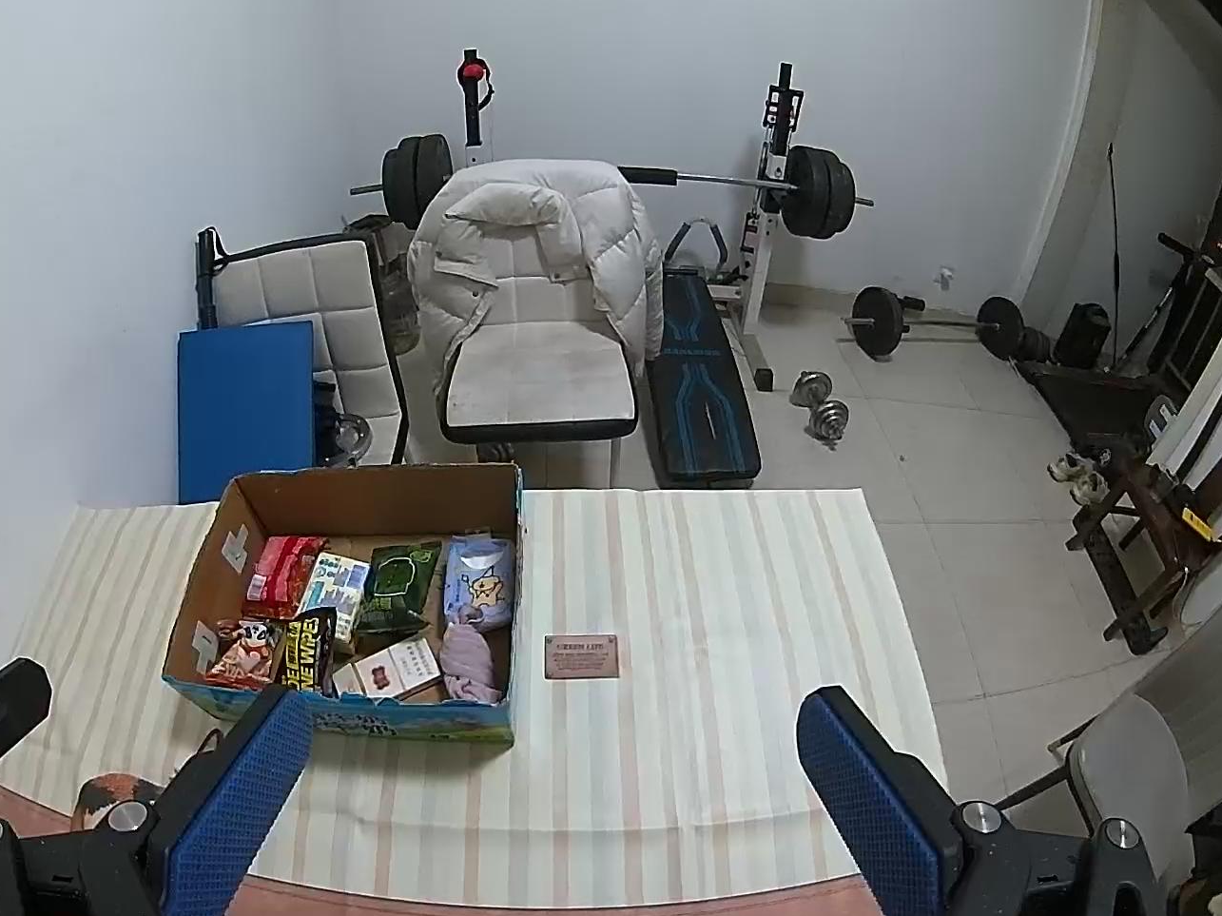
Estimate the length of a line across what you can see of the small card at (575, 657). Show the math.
Physical size ≈ 7.3 cm
Edge pixels: (544, 658), (617, 656)
Size in the image = √((617 − 544)² + (658 − 656)²) = 73 px
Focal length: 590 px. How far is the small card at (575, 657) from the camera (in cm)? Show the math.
Distance = focal length × physical size / size in the image = 590 × 7.3 / 73 = 59.0 cm
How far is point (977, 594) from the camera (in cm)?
136.9
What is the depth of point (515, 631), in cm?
50.3
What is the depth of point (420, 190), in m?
1.519
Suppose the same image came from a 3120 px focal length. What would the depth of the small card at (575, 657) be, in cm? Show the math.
Distance = focal length × physical size / size in the image = 3120 × 7.3 / 73 = 312.0 cm
